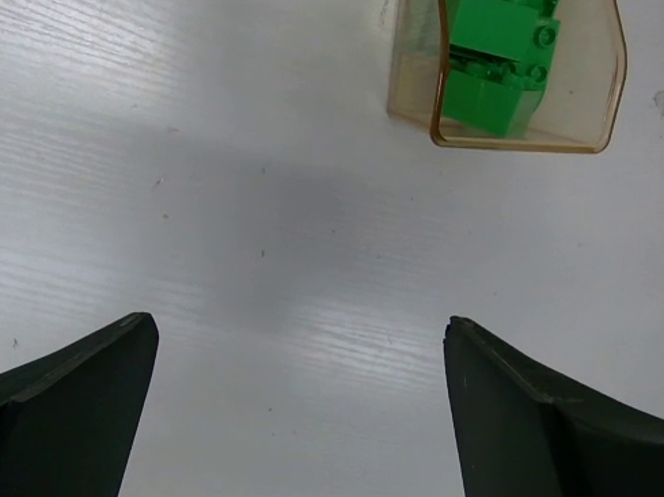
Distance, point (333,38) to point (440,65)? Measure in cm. 6.9 centimetres
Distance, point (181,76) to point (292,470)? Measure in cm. 23.7 centimetres
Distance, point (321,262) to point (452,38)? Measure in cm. 12.8 centimetres
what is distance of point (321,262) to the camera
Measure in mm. 285 millimetres
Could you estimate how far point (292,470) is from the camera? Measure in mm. 327 millimetres
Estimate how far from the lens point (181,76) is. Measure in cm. 23.9 centimetres
